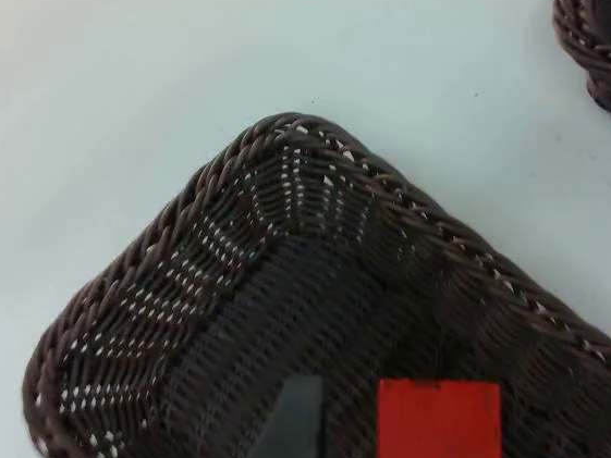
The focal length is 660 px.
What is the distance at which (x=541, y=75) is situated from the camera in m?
0.372

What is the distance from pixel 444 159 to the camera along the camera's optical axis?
36.4 cm

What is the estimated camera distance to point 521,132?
36.4 centimetres

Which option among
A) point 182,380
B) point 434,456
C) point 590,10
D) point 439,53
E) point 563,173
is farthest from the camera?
point 439,53

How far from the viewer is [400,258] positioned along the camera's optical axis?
324 millimetres

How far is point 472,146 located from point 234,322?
0.160 meters

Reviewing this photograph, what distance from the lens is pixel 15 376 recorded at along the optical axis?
354 millimetres

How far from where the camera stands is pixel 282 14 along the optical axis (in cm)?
39.6

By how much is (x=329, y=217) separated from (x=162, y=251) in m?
0.088

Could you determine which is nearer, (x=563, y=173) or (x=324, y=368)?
(x=324, y=368)

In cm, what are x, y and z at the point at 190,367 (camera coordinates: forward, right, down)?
(33.3, -5.8, 6.9)

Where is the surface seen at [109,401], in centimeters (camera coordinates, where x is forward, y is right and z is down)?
(31.1, -9.1, 8.1)

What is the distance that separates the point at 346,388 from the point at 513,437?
0.081 meters

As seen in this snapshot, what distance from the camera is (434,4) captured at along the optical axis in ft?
1.276

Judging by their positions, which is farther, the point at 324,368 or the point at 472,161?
the point at 472,161

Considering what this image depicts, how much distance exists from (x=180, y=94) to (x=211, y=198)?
10.9 centimetres

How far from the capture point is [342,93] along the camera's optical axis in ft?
1.245

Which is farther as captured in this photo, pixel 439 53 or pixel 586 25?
pixel 439 53

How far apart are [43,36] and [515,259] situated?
0.304 metres

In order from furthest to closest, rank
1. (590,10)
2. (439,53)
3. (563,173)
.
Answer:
(439,53) > (563,173) > (590,10)

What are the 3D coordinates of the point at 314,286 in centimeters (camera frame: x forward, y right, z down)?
(33.8, 0.4, 3.0)

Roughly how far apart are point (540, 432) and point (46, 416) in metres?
0.223

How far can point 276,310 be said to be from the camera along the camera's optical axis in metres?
0.337
